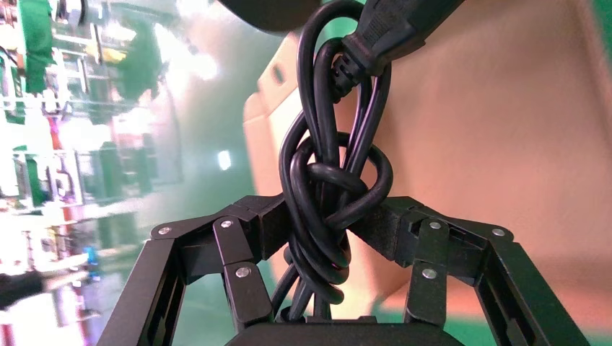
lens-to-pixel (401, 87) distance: 29.6 cm.
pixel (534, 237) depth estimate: 23.7 cm.
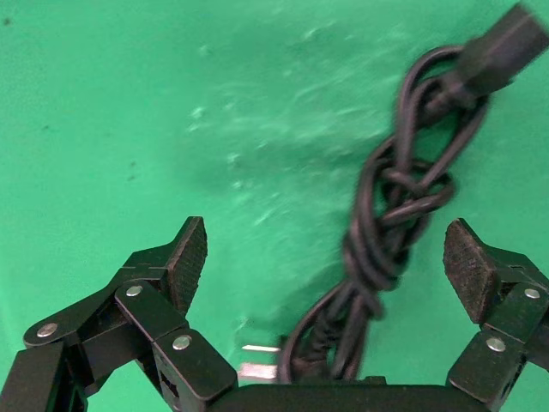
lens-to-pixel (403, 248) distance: 18.9 cm.
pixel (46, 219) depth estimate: 23.4 cm.
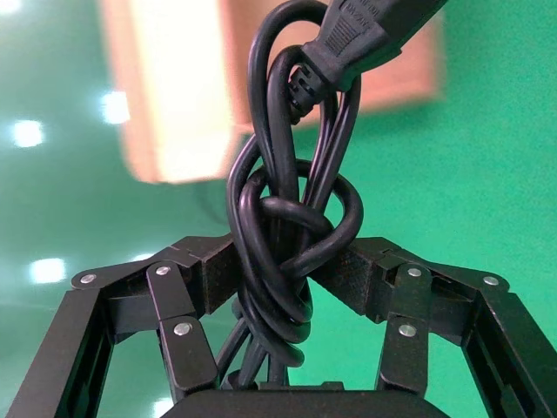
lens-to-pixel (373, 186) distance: 37.8 cm.
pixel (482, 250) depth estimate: 34.9 cm.
